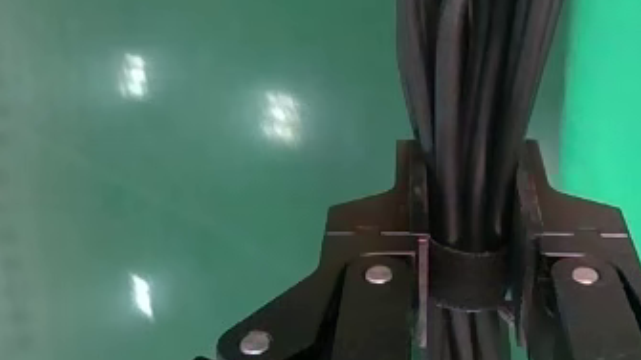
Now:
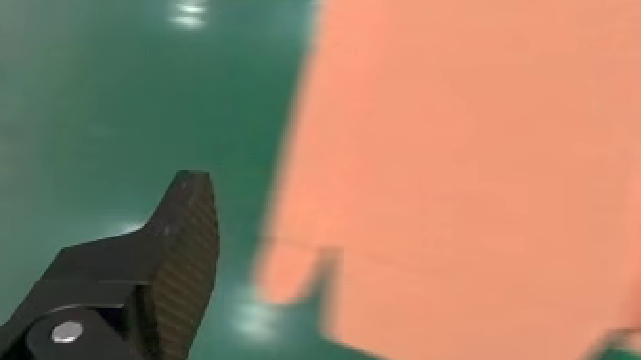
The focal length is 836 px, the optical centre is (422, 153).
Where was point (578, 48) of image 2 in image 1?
out of view
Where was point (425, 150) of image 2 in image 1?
out of view
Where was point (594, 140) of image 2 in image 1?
out of view
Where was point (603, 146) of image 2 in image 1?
out of view
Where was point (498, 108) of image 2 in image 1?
out of view
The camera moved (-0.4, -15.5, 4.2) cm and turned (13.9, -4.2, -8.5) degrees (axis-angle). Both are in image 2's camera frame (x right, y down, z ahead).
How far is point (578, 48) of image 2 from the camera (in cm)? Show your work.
In image 1: out of view, so can't triangulate
Depth ≈ 43.4 cm
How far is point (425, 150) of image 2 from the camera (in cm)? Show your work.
In image 1: out of view, so can't triangulate
Depth ≈ 50.2 cm
